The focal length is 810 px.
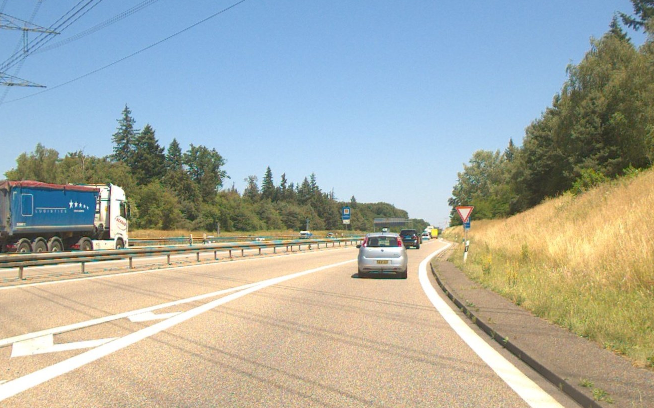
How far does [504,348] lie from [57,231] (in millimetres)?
29006

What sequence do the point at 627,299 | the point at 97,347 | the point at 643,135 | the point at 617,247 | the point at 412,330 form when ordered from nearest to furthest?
the point at 97,347 < the point at 412,330 < the point at 627,299 < the point at 617,247 < the point at 643,135

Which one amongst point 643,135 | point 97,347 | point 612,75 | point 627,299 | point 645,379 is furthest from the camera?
point 612,75

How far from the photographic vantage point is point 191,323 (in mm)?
13365

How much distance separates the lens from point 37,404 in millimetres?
6847

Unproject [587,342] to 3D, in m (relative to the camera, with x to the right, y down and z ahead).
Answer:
(3.37, 1.71, 10.39)

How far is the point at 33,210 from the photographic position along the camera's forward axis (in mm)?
33978

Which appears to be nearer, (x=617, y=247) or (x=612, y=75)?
(x=617, y=247)

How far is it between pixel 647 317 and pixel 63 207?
29675 mm

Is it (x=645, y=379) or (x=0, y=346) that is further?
(x=0, y=346)

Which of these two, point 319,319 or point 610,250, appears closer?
point 319,319

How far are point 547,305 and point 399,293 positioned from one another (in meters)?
6.94

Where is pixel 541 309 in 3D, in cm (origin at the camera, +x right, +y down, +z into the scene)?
(371, 173, 1385)

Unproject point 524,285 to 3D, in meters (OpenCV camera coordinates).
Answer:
(4.67, 1.84, 18.99)

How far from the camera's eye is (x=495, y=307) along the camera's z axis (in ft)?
49.7

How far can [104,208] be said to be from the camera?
40.8 m

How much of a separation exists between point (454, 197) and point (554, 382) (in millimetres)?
44802

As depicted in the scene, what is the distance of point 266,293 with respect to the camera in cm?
1988

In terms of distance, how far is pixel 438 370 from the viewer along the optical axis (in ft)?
30.3

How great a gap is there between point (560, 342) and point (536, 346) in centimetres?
44

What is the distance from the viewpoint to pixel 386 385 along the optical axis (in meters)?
8.14

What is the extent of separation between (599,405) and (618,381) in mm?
885

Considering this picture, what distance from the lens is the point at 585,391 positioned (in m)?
7.50
